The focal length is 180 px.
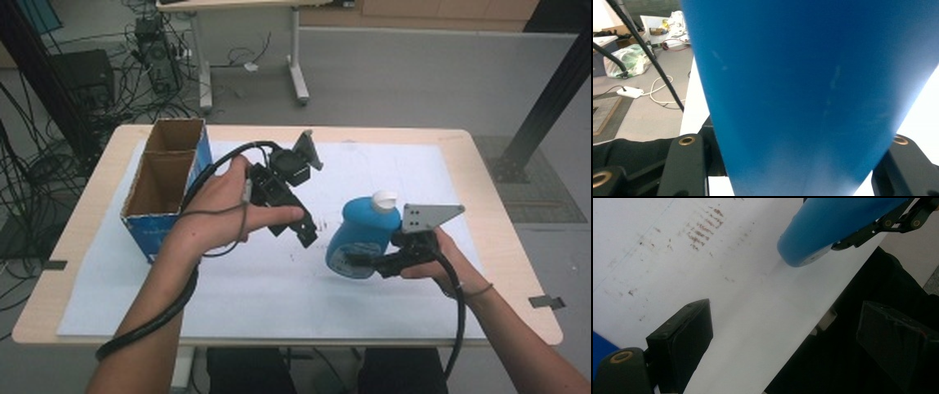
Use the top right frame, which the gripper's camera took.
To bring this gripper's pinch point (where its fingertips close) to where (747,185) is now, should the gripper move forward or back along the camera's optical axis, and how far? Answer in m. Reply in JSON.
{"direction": "back", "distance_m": 0.038}

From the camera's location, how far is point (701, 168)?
0.200 ft

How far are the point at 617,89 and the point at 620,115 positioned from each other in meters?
0.465

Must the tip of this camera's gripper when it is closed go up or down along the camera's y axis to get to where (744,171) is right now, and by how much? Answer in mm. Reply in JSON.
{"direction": "down", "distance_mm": 22}

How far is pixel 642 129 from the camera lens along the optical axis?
1290mm

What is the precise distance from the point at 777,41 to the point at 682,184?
0.167ft

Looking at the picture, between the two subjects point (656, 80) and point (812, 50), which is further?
point (656, 80)

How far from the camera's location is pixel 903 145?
70 mm

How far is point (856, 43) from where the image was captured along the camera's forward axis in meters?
0.037

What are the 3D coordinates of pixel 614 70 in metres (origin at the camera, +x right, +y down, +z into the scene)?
(-1.688, -0.302, 1.956)

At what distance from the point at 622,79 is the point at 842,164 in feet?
7.930

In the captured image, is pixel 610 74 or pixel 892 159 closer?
pixel 892 159

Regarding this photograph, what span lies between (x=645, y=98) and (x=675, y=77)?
1.159 feet

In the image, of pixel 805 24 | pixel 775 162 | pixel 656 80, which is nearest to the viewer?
pixel 805 24

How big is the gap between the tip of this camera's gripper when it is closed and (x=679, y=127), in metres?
1.361

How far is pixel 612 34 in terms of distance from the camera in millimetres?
2458

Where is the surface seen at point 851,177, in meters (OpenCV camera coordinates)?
(0.033, 0.031, 0.068)

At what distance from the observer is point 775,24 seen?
1.42 inches

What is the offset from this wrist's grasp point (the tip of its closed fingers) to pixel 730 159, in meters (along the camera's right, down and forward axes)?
(-0.022, 0.017, -0.044)

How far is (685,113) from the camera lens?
11.64 inches

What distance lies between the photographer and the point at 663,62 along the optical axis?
2.169 m

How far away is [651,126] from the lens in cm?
131.2

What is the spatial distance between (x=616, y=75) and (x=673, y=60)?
613mm

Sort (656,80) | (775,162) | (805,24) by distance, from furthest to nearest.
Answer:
(656,80) → (775,162) → (805,24)

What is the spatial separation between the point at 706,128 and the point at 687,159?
0.062 feet

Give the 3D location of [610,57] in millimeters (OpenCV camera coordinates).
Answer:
(-1643, -434, 1865)

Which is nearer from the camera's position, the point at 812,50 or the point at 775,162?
the point at 812,50
